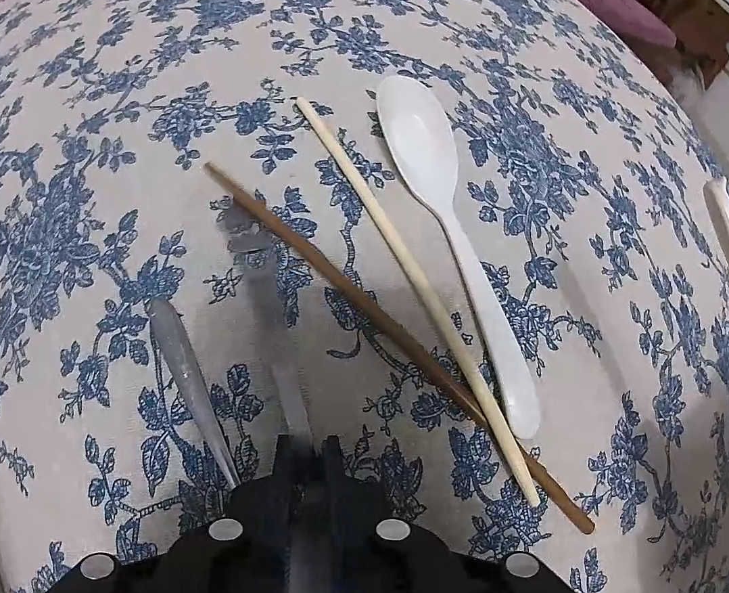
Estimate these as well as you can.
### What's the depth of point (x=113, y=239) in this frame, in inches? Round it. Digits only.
6

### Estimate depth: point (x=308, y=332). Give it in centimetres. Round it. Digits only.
14

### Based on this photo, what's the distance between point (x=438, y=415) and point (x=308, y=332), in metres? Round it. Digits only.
0.05

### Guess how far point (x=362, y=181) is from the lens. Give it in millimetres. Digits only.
163

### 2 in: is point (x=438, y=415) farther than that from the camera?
yes

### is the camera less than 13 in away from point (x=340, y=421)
yes

